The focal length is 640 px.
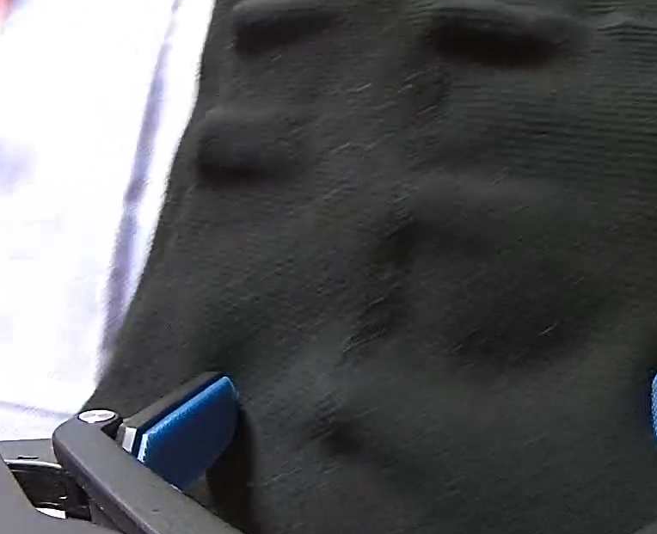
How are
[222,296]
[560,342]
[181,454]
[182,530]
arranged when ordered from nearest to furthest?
[182,530] → [181,454] → [560,342] → [222,296]

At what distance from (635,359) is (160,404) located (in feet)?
0.337

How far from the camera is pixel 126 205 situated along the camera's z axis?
0.189 meters

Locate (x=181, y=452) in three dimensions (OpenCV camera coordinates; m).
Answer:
(-0.028, 0.035, 0.115)

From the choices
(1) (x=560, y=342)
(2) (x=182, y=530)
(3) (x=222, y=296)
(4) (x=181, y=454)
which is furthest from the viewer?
(3) (x=222, y=296)

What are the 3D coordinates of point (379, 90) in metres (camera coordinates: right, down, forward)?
(0.013, -0.048, 0.172)

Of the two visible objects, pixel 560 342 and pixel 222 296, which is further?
pixel 222 296

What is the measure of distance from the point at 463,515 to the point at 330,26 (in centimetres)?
13.6

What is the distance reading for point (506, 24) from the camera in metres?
0.168

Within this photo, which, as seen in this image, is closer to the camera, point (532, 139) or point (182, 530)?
point (182, 530)

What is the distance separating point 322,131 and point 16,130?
118mm

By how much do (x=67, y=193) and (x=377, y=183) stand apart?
0.339 ft

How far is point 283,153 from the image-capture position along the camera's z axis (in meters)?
0.173

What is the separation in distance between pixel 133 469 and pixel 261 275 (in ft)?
0.259

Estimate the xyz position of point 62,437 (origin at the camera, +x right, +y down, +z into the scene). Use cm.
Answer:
(-4.4, 2.8, 9.7)

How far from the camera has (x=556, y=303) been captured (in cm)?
14.3

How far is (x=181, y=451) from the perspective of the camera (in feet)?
0.378

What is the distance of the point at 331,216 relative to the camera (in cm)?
16.2

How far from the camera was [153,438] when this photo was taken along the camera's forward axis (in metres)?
0.107

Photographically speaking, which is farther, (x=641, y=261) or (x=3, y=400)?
(x=3, y=400)

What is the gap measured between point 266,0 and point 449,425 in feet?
0.444

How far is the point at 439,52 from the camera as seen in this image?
17.2cm

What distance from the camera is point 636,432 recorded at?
0.128 metres
